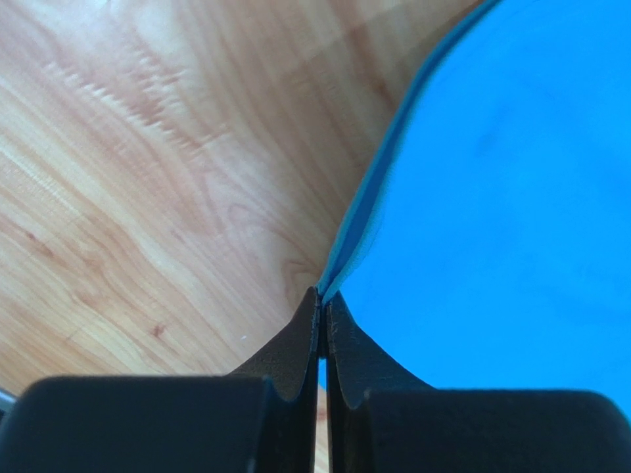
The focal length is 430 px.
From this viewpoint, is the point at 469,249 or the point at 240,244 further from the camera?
the point at 469,249

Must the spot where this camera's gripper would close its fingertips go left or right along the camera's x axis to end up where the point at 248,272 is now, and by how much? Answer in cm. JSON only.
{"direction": "left", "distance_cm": 3.8}

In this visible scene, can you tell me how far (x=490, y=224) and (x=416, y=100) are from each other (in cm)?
8.4

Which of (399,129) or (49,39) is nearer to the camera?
(49,39)

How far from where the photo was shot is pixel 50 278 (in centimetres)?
20.2

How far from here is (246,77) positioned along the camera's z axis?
17.0cm

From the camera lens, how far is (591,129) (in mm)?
208

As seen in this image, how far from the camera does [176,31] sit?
0.157 meters

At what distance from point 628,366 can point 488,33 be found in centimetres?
27.5

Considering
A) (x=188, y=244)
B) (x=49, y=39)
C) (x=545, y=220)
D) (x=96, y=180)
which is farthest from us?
(x=545, y=220)

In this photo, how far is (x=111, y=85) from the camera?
0.535 ft

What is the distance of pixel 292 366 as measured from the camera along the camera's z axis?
0.079m

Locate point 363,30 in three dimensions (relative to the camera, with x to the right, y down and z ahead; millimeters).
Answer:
(19, -82, 169)

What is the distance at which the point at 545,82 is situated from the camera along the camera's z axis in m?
0.193

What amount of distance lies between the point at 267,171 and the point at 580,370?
27.1cm

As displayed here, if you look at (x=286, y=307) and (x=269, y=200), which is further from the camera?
(x=286, y=307)

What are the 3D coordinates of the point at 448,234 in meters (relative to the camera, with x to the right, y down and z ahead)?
(0.071, -0.001, 0.226)

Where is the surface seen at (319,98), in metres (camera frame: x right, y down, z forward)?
(0.001, -0.058, 0.180)

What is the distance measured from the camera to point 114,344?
23.0cm

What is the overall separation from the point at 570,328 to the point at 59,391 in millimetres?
314

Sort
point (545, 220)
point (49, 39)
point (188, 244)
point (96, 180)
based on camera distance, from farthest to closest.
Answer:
point (545, 220) > point (188, 244) > point (96, 180) > point (49, 39)

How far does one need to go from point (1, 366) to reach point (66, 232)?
94 millimetres

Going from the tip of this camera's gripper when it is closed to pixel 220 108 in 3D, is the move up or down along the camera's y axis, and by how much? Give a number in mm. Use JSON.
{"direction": "up", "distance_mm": 73}

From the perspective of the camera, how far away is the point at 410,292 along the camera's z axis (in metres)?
0.242

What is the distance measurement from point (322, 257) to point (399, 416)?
194mm

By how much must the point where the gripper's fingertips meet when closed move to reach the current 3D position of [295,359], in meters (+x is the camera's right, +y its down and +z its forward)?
(-0.007, 0.004, -0.066)

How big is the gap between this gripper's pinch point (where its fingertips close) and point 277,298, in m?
0.089
